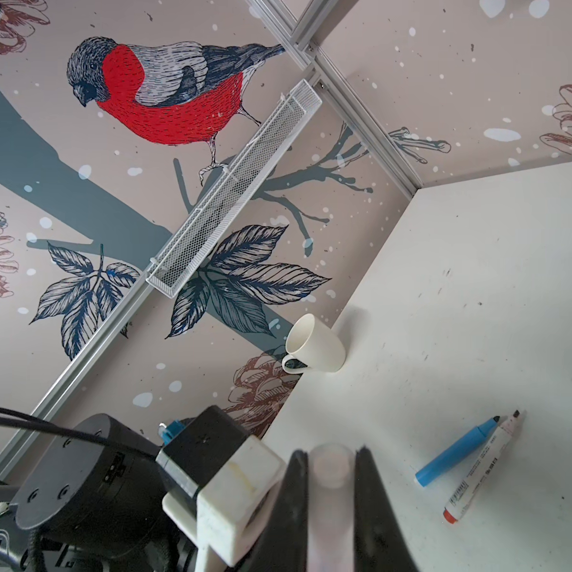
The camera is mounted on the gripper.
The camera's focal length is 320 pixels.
Would a 20cm slot accommodate the white mug at (x=314, y=346) widthwise? (Y/N) Y.
Of the white mug at (x=314, y=346) and the white pen at (x=457, y=505), which sits deeper in the scene? The white mug, it's more distant.
